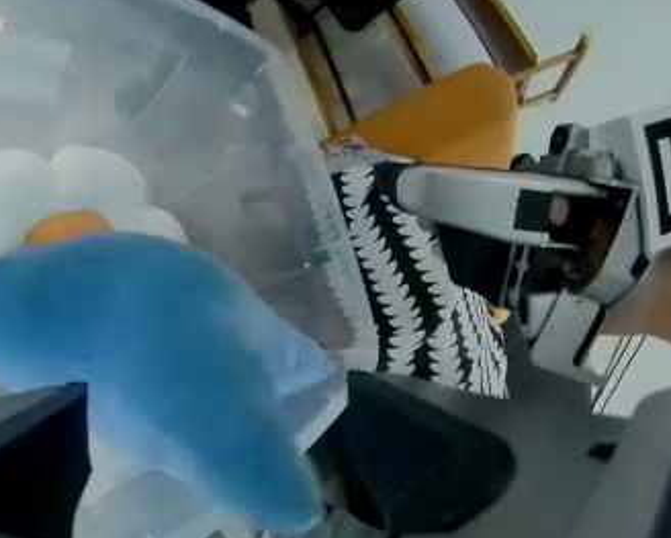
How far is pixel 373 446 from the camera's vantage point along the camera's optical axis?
0.363 feet

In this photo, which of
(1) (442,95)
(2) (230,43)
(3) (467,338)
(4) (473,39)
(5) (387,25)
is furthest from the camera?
(4) (473,39)

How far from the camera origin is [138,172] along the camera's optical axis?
0.367 meters

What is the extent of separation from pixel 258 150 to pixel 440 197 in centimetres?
31.3

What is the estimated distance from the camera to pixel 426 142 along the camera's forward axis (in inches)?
16.26

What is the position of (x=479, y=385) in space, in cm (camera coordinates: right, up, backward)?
(22.2, -17.4, -47.7)

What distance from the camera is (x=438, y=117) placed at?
15.52 inches

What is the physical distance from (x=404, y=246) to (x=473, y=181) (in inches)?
11.17

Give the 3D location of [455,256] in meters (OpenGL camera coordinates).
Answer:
(0.080, 0.007, -0.217)

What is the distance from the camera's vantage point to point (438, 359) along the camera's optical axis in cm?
42.6

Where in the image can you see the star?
(131,350)

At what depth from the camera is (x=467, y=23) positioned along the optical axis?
2.906ft

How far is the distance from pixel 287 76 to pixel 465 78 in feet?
0.769

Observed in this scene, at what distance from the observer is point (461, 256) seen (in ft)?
0.703

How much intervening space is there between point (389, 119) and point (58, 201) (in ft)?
1.493

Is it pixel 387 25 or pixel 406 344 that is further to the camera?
pixel 387 25

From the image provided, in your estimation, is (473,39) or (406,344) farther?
(473,39)

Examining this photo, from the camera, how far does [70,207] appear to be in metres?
0.271
